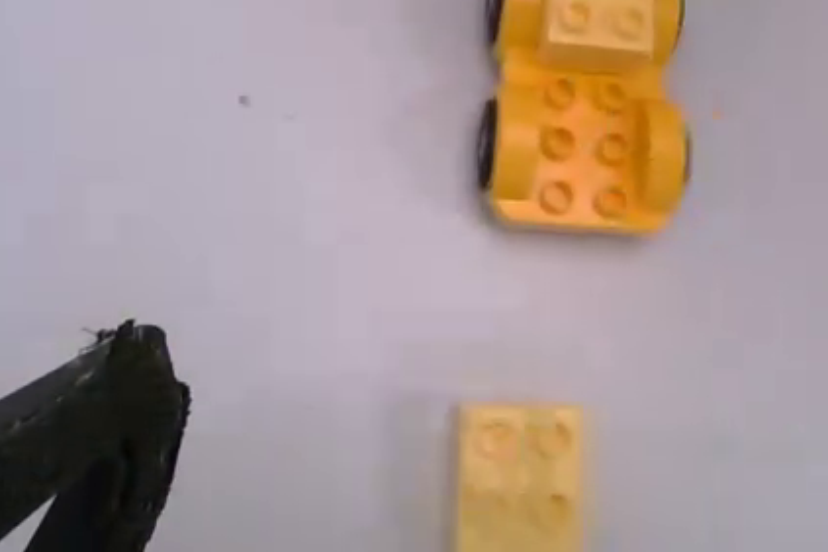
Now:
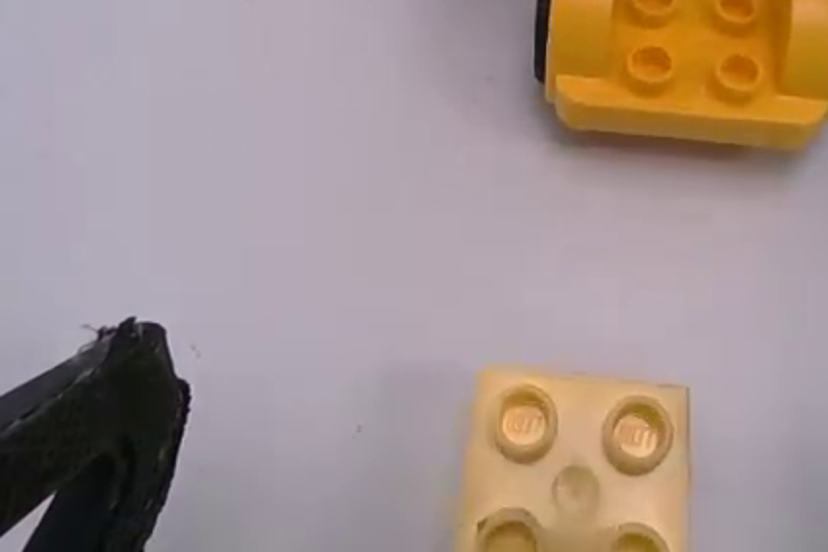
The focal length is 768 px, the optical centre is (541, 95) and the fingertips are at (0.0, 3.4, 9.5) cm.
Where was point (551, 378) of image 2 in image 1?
[508, 410]
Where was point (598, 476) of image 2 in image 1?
[538, 464]
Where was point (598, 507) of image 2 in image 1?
[538, 482]
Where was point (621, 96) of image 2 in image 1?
[538, 214]
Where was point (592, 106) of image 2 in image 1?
[520, 220]
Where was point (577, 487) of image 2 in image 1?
[527, 471]
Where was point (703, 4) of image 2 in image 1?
[593, 144]
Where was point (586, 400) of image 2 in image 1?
[529, 422]
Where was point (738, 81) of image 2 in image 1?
[614, 206]
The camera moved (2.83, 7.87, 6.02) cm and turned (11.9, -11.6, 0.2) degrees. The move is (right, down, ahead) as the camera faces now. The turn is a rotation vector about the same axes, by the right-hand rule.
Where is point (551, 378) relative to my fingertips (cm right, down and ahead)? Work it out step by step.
In image 1: (508, 410)
Lens distortion: small
With the camera's turn undone = (508, 410) rotated by (-11.9, 11.6, -0.2) degrees = (672, 623)
Parallax in y = 623 - 378 = 245 px
Pixels from centre = 623 - 95 = 528 px
Depth = (focal length * move down - pixels from centre * move ahead) / parallax = (768 * 7.87 - 528 * 6.02) / 245 = (6044.16 - 3178.56) / 245 = 2865.6 / 245 = 11.7 cm
Right of the camera = (x - centre x) * depth / focal length = (551 - 541) * 11.7 / 768 = 0.2 cm
Down from the camera = (y - centre y) * depth / focal length = (378 - 95) * 11.7 / 768 = 4.3 cm
From the fingertips = (right, down, depth) - fingertips = (0.2, 4.3, 11.7) - (0.0, 3.4, 9.5) = (0.2, 0.9, 2.2) cm
Would closing now pinch that exact spot? no
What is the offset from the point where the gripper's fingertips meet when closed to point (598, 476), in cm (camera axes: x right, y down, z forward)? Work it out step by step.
In image 1: (538, 464)
Lens distortion: small
With the camera's turn undone = (538, 464) rotated by (-11.9, 11.6, -0.2) degrees = (709, 697)
Parallax in y = 697 - 476 = 221 px
Pixels from centre = 697 - 95 = 602 px
Depth = (focal length * move down - pixels from centre * move ahead) / parallax = (768 * 7.87 - 602 * 6.02) / 221 = (6044.16 - 3624.04) / 221 = 2420.12 / 221 = 11.0 cm
Right of the camera = (x - centre x) * depth / focal length = (598 - 541) * 11.0 / 768 = 0.8 cm
Down from the camera = (y - centre y) * depth / focal length = (476 - 95) * 11.0 / 768 = 5.5 cm
From the fingertips = (right, down, depth) - fingertips = (0.8, 5.5, 11.0) - (0.0, 3.4, 9.5) = (0.8, 2.1, 1.5) cm
Would closing now pinch that exact spot? no
